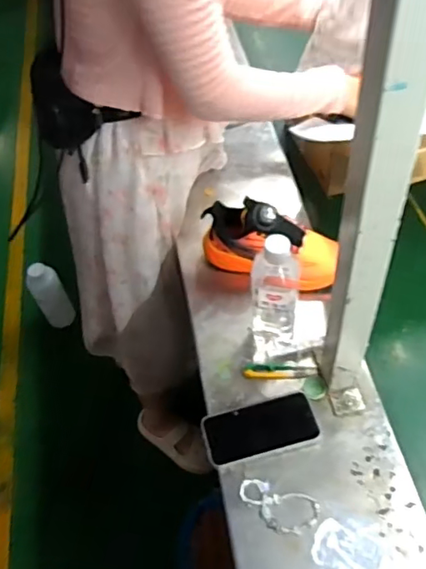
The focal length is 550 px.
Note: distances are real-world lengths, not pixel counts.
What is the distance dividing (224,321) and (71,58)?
45.9cm

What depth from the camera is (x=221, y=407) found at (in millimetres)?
767

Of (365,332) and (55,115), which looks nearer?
(365,332)

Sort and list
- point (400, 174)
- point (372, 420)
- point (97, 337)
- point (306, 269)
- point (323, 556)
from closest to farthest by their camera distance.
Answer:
point (400, 174) → point (323, 556) → point (372, 420) → point (306, 269) → point (97, 337)

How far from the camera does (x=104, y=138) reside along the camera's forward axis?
0.86 meters

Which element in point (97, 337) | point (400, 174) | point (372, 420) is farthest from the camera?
point (97, 337)

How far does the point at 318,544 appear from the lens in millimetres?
666

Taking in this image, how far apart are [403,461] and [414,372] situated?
14.0 centimetres

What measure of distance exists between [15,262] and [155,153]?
109.9 centimetres

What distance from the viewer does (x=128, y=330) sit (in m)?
1.22

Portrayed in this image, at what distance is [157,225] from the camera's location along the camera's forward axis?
3.130 feet

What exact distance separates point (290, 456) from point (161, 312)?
0.55 metres

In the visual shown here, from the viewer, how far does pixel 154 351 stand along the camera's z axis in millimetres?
1258

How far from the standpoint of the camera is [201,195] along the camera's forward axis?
1.00 m

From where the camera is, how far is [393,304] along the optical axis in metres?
0.87

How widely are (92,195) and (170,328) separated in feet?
1.36

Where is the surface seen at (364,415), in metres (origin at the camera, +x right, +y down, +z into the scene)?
(0.201, 0.174, 0.751)

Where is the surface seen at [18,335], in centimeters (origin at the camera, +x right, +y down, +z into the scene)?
(-62.2, 16.2, 173.4)

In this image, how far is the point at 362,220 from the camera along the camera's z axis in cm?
49.2

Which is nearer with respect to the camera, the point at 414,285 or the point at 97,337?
the point at 414,285

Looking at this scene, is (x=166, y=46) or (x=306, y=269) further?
(x=306, y=269)

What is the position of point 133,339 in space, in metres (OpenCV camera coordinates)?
(-0.179, 0.123, 1.233)

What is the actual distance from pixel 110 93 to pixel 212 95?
16.0 centimetres
